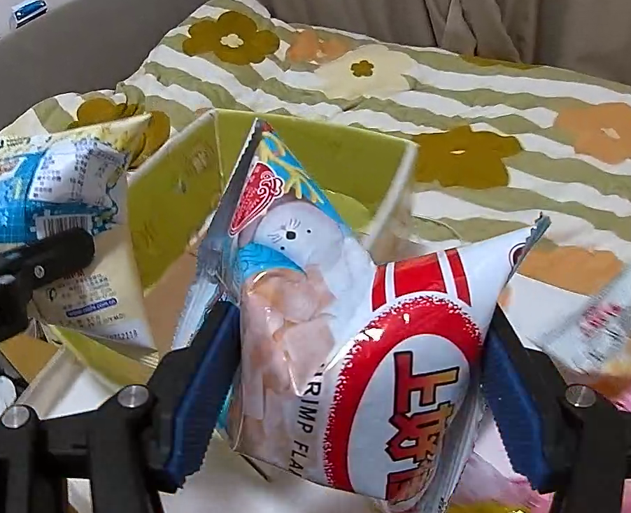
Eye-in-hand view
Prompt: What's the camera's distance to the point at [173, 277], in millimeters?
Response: 442 mm.

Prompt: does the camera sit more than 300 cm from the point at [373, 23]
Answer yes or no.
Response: No.

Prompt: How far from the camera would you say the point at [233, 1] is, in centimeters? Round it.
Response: 119 cm.

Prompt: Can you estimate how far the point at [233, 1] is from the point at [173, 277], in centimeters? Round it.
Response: 113 cm.

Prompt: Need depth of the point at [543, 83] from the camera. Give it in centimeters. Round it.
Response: 88 cm.

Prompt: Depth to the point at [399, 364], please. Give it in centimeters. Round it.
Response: 9 cm.

